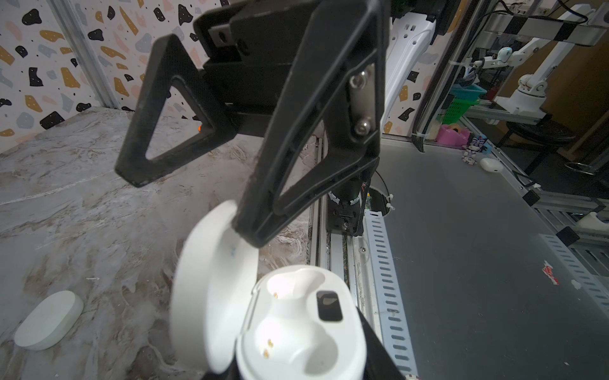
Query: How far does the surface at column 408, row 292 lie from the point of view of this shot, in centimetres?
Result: About 34.3 cm.
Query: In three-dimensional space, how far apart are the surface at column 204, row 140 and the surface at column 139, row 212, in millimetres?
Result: Around 359 mm.
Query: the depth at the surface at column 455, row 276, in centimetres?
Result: Somewhere near 37.0 cm.
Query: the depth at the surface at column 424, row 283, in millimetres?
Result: It's roughly 357 mm from the lens.
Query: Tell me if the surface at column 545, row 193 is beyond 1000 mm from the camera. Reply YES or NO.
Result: NO
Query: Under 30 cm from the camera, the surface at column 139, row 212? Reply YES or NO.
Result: NO
